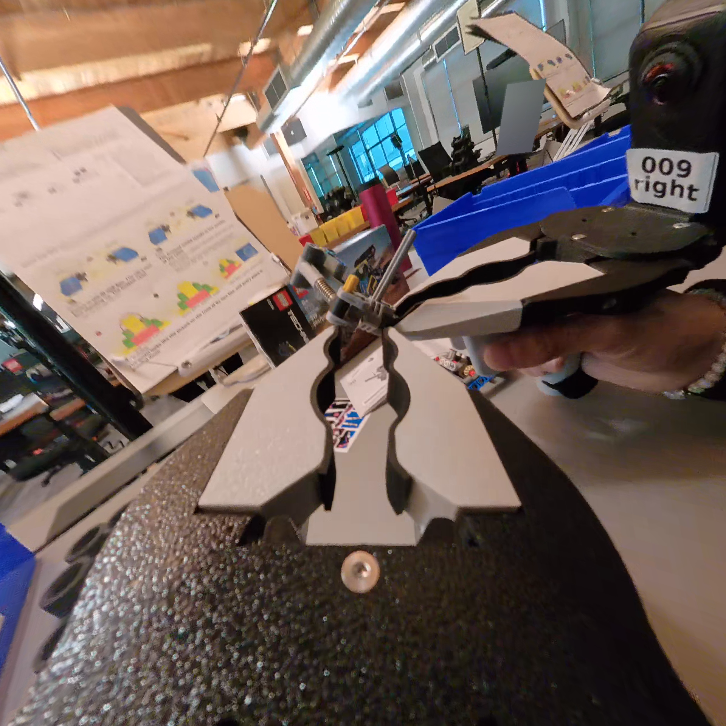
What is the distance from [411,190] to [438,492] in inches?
215.22

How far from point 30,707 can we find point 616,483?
0.231 meters

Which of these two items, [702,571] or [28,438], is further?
[28,438]

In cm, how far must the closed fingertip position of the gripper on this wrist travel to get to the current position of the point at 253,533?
10.6

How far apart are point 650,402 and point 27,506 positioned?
3.655m

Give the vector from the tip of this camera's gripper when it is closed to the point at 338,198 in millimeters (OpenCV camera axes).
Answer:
(-197, -1312, 2306)

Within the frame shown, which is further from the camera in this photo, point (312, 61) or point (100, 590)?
point (312, 61)

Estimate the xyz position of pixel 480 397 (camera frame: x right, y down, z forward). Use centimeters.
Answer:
(3.6, 1.1, 9.4)

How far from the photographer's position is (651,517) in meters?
0.154

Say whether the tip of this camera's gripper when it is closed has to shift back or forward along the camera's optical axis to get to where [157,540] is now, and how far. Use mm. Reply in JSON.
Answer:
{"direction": "back", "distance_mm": 95}

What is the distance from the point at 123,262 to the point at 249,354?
1179mm

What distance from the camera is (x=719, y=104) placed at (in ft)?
0.388

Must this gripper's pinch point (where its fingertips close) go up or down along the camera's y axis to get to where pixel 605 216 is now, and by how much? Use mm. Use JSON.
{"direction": "up", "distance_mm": 69}

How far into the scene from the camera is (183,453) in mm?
75

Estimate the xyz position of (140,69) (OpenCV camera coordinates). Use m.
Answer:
(-2.818, -3.720, 3.865)

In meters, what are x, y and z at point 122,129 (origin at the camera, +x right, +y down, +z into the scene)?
(-0.403, -0.392, 0.511)

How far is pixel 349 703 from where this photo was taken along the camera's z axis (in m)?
0.038

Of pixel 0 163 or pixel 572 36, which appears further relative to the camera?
pixel 572 36

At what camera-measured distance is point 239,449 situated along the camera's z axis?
0.076m

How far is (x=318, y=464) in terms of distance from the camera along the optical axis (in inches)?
2.83

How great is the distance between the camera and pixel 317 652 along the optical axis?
0.042 metres

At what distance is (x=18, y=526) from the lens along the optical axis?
47.7 centimetres

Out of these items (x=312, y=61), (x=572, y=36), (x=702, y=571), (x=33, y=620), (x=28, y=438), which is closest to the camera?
(x=702, y=571)

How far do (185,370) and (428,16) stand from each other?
6.872 meters

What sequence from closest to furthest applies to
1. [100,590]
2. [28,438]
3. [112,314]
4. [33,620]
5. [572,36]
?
1. [100,590]
2. [33,620]
3. [112,314]
4. [28,438]
5. [572,36]

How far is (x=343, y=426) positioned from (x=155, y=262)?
0.385m

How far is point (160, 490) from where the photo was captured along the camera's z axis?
6.6cm
